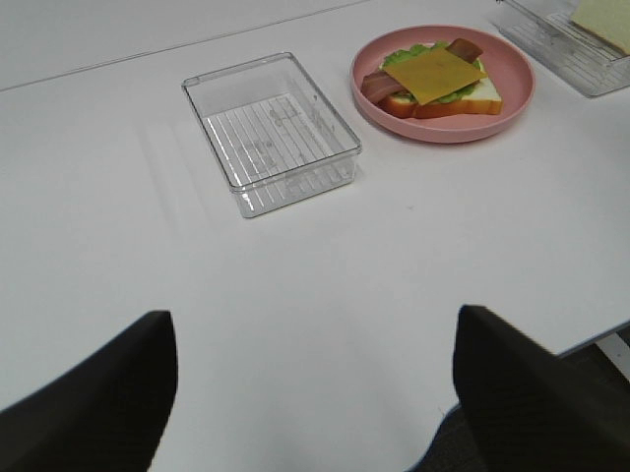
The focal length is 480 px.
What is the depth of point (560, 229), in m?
0.45
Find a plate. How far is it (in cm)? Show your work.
Location: (508, 68)
Edge pixels: (351, 83), (535, 83)
Size in the image = 535 - 351 = 184 px
True size ≈ 20.5 cm
Depth = focal length · true size / size in the image = 480 · 20.5 / 184 = 53.5 cm
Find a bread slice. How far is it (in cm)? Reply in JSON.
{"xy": [484, 100], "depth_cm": 54.3}
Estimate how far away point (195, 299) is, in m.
0.42
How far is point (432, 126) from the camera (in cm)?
54.7
